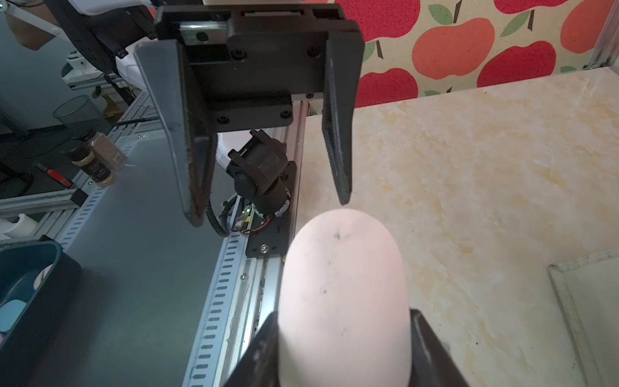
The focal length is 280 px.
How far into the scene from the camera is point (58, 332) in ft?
1.710

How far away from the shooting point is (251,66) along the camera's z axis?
0.147 meters

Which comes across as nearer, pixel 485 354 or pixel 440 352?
pixel 440 352

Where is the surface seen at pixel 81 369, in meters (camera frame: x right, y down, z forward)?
(-0.324, 0.233, 0.474)

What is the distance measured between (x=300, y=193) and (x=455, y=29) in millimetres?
482

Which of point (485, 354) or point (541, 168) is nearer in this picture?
point (485, 354)

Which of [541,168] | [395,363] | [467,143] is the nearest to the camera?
[395,363]

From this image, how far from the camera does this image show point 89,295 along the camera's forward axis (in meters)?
0.550

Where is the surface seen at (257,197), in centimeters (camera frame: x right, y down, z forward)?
(-8.0, 0.4, 47.1)

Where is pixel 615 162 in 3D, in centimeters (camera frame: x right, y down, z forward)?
(51.8, -4.7, 42.0)

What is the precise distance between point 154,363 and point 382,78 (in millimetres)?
671

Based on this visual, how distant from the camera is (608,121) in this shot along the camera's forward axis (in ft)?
1.535

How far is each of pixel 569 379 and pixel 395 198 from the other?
30.0cm

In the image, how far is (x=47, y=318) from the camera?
51.1 centimetres

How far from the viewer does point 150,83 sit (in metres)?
0.125

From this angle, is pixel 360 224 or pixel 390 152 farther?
pixel 390 152

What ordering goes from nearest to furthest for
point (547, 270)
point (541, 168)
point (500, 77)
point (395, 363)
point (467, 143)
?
point (395, 363)
point (547, 270)
point (541, 168)
point (467, 143)
point (500, 77)

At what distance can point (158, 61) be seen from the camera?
0.128 metres

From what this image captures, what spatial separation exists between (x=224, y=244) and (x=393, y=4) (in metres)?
0.557

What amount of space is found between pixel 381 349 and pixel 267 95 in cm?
13.4

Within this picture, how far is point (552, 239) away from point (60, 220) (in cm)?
94.7

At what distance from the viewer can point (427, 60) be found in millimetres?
633

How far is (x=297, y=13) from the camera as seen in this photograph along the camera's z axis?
145mm
